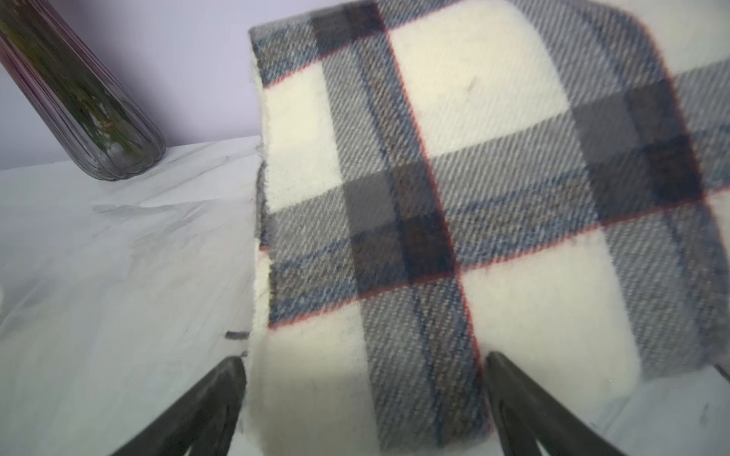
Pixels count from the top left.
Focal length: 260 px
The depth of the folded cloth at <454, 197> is 11.2cm.
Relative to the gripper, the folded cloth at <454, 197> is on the right.
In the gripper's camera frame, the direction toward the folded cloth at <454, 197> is up.
